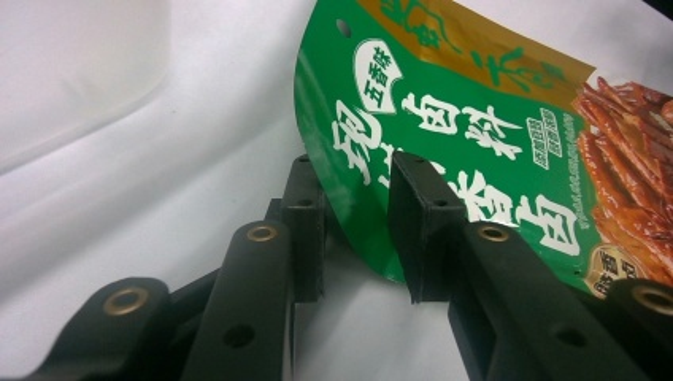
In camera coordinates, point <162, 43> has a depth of 12.4 centimeters.
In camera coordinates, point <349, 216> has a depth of 9.4 centimeters.
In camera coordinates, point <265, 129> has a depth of 12.0 centimeters.
